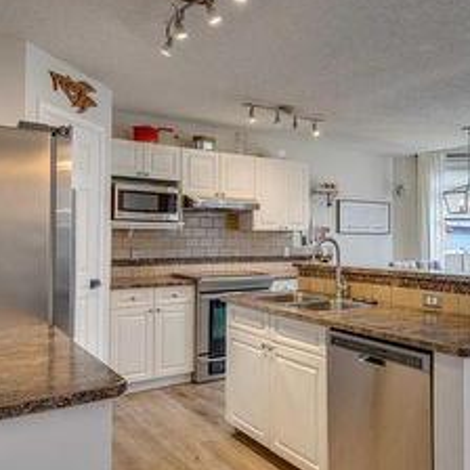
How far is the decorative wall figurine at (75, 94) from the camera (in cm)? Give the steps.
Edges: (50, 70), (90, 109)
Real size ~ 38.2 cm
Apparent size = sqrt((90 - 50)**2 + (109 - 70)**2) = 56 px
Focal length ~ 510 px
Depth = focal length * real size / apparent size = 510 * 38.2 / 56 = 347.9 cm
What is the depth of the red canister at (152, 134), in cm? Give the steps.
Edges: (131, 132), (173, 135)
Real size ~ 37.9 cm
Apparent size = sqrt((173 - 131)**2 + (135 - 132)**2) = 42 px
Depth = focal length * real size / apparent size = 510 * 37.9 / 42 = 460.2 cm
